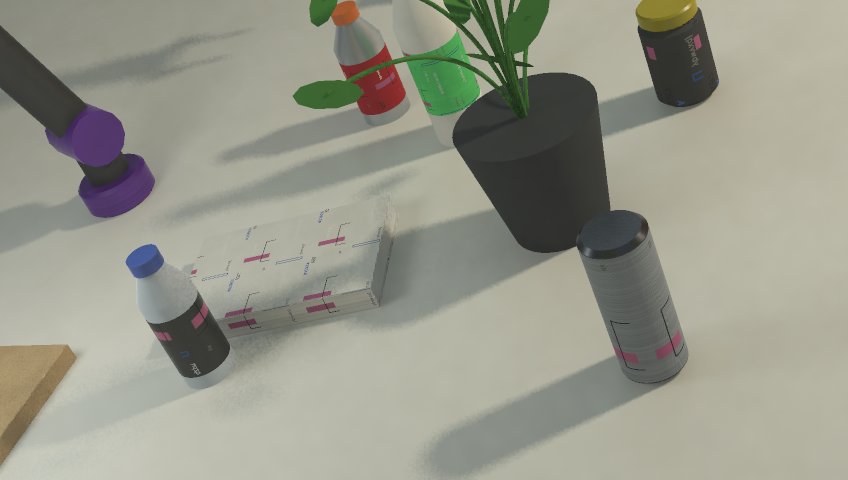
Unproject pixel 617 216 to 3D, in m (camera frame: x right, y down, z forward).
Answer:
(0.139, -0.017, 0.929)

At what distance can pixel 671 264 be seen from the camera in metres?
1.077

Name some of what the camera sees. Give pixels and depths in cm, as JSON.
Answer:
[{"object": "can", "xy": [633, 295], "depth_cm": 92.1}, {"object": "bottle", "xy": [363, 54], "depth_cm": 138.2}]

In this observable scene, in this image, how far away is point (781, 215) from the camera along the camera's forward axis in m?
1.077

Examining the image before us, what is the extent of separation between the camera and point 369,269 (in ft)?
3.876

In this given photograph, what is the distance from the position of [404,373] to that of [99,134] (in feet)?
1.783

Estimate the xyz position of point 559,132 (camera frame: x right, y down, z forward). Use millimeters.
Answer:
(113, -90, 1073)

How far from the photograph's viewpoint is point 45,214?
1552 mm

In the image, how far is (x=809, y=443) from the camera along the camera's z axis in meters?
0.881

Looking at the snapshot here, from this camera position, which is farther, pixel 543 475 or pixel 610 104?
pixel 610 104

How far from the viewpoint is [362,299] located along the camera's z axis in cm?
116.8

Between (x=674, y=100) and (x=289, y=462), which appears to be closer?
(x=289, y=462)

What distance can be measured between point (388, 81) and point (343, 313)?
33.3 cm

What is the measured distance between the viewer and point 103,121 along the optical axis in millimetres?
1437

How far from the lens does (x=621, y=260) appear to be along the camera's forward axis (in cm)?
90.2

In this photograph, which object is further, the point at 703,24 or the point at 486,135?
the point at 703,24

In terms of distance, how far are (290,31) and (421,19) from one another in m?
0.497

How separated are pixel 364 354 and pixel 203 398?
15.5cm
